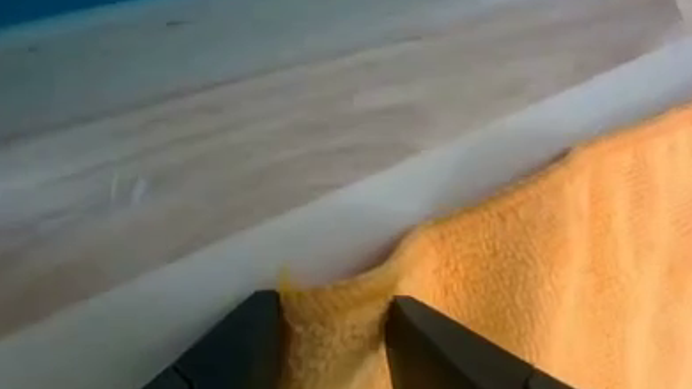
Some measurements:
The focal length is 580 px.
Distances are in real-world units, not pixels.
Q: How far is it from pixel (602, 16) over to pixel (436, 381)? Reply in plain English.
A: Around 11.6 centimetres, point to point.
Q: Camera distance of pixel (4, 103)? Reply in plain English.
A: Approximately 8.2 centimetres.
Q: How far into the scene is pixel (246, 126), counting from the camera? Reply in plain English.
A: Roughly 10.2 centimetres.
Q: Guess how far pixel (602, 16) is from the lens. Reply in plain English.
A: Around 15.6 centimetres.
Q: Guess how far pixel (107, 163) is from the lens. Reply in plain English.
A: It's roughly 8.9 centimetres from the lens.
